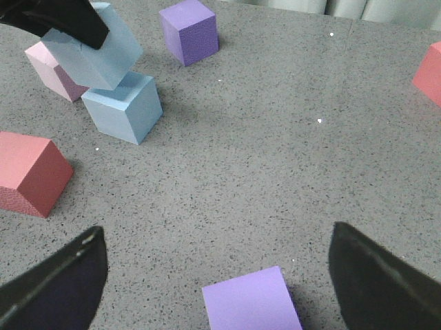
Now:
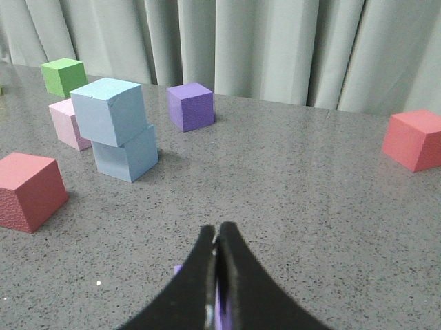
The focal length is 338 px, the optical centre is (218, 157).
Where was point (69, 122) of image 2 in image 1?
[52, 72]
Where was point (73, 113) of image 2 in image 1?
[56, 63]
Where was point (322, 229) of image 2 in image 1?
[344, 196]
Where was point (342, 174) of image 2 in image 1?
[366, 120]
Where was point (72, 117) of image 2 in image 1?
[56, 68]
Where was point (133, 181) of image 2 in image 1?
[139, 143]
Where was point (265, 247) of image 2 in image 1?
[286, 223]
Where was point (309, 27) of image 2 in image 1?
out of view
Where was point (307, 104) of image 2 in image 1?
[326, 11]
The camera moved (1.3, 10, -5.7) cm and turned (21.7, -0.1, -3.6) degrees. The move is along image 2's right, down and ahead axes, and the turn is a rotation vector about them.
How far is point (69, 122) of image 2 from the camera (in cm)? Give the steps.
In image 1: (52, 72)
Lens distortion: small
Corrected for the turn = (52, 72) rotated by (-21.7, 0.1, 3.6) degrees = (59, 192)
Shift in y = 192 - 122 = 70 px
Pixels from centre = 192 - 157 = 35 px
Depth = (focal length * move down - pixels from centre * move ahead) / shift = (338 * 10 - 35 * (-5.7)) / 70 = (3380 - (-199.5)) / 70 = 3579.5 / 70 = 51.1 cm
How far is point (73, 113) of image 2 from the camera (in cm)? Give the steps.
In image 1: (56, 63)
Lens distortion: small
Corrected for the turn = (56, 63) rotated by (-21.7, 0.1, 3.6) degrees = (65, 184)
Shift in y = 184 - 113 = 71 px
Pixels from centre = 184 - 157 = 27 px
Depth = (focal length * move down - pixels from centre * move ahead) / shift = (338 * 10 - 27 * (-5.7)) / 71 = (3380 - (-153.9)) / 71 = 3533.9 / 71 = 49.8 cm
